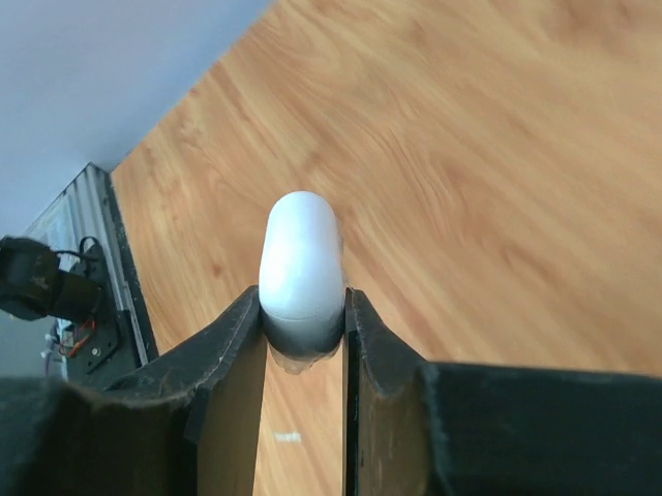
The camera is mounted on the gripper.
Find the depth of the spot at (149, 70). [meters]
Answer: About 0.736 meters.
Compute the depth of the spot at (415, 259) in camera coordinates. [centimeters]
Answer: About 39.4 centimeters.
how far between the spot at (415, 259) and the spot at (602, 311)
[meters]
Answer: About 0.145 meters.
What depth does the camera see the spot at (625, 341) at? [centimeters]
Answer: About 29.5 centimeters.
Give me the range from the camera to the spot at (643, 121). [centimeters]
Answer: About 33.9 centimeters.
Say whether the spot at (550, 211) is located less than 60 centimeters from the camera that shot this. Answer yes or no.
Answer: Yes.
